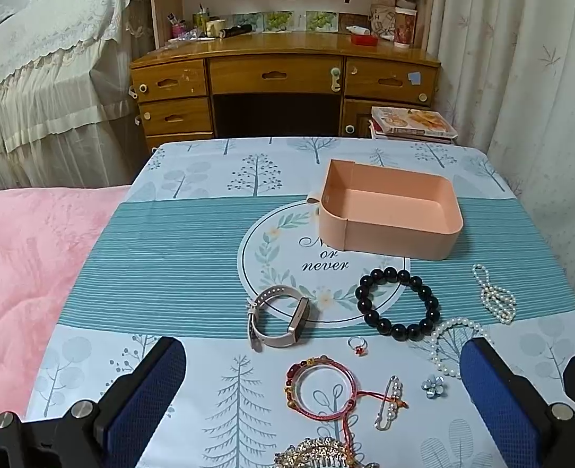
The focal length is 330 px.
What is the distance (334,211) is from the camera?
43.9 cm

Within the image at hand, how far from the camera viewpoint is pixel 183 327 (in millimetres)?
320

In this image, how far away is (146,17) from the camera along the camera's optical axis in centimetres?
115.3

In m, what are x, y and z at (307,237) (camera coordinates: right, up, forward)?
(0.026, -0.004, 0.410)

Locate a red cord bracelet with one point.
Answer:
[321, 390]

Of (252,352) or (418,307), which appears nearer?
(252,352)

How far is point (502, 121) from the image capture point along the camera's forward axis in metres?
0.626

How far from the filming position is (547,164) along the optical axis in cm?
44.7

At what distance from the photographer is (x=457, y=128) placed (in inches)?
37.75

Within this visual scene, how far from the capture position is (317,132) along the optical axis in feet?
4.927

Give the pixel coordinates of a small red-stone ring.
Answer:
(358, 345)

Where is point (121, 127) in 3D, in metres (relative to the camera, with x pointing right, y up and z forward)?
(-0.744, 0.471, 1.260)

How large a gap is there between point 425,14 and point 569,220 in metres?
1.120

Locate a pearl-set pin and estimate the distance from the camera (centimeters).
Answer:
(389, 402), 25.1 centimeters

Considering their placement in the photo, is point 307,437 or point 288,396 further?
point 288,396

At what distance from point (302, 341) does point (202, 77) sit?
111.8 centimetres

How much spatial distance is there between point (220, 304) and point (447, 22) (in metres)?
1.205

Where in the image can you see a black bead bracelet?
(397, 301)

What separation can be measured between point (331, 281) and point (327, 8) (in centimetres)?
150.5

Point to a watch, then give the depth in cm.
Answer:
(275, 315), 32.8 cm

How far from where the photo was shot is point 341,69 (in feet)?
3.418

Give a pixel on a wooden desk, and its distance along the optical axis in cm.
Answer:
(283, 73), 108.0 cm
